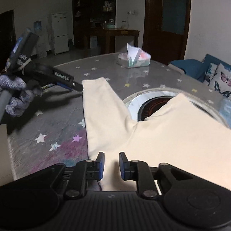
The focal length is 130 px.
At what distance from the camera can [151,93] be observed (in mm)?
377

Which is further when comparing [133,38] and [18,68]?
[133,38]

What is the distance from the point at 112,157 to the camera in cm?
19.8

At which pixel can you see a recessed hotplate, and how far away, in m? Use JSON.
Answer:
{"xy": [153, 104], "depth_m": 0.332}

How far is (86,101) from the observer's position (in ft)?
1.032

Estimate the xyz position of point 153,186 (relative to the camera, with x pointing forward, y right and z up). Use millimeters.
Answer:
(60, 20, -37)

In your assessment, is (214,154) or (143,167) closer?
(143,167)

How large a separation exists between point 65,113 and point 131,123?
14.9cm

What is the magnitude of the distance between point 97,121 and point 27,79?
16.9 centimetres

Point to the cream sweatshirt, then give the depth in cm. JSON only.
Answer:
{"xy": [173, 135], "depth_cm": 24.5}

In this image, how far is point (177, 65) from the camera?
1135 millimetres

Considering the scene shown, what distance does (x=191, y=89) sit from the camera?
1.386ft

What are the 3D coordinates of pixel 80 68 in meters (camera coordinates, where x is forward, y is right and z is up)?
(0.516, -0.144, 0.198)

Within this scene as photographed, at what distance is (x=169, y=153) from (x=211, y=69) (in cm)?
165.9

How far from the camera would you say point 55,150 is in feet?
0.679

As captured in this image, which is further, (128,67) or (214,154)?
(128,67)

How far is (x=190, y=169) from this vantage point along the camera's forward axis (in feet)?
0.598

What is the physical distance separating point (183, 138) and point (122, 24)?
9.361 ft

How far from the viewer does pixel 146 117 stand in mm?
277
